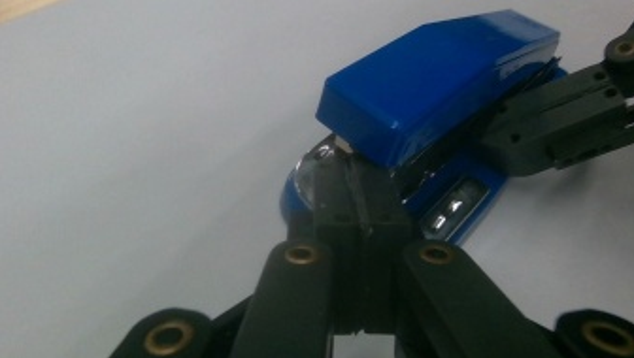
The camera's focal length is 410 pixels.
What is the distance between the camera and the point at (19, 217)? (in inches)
5.5in.
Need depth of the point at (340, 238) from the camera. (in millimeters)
Close to 73mm.
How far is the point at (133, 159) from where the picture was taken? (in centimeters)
Estimated at 15.7cm.
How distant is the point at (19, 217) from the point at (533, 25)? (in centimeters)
The distance is about 19.2cm.
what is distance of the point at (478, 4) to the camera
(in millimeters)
About 225mm from the camera.
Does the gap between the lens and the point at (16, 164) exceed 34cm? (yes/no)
No
